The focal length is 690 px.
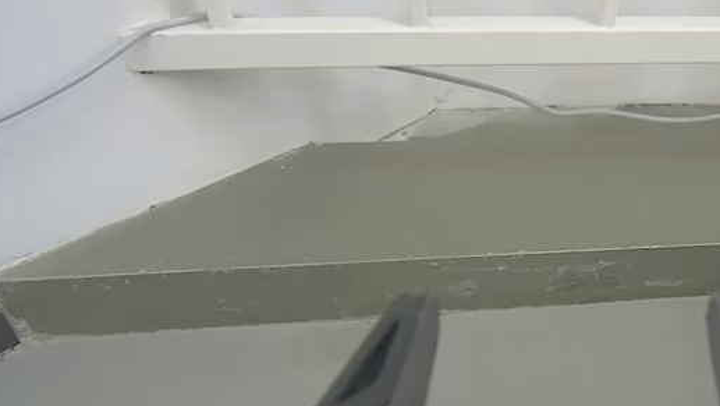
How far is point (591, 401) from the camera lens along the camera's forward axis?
1.977 feet

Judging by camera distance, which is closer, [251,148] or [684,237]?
[684,237]

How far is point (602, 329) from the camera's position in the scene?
2.217 ft

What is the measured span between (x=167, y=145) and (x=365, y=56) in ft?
0.779

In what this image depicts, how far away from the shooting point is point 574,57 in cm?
69.3

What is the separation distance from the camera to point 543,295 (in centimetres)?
70.4

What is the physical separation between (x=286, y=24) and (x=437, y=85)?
0.280 m

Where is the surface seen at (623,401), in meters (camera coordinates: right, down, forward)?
(0.243, 0.185, 0.596)

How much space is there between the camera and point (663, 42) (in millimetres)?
671

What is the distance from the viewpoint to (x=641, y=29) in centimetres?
67.0

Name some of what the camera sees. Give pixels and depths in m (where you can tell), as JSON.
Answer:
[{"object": "thin cable", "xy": [634, 115]}, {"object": "white railing", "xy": [634, 42], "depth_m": 0.675}]

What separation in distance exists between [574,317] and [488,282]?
10.2 cm

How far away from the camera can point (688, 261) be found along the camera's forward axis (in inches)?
26.29

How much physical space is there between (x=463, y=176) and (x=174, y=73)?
31.7 cm

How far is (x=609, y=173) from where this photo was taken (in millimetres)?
786

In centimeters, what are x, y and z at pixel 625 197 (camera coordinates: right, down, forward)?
(29.9, -1.0, 74.2)
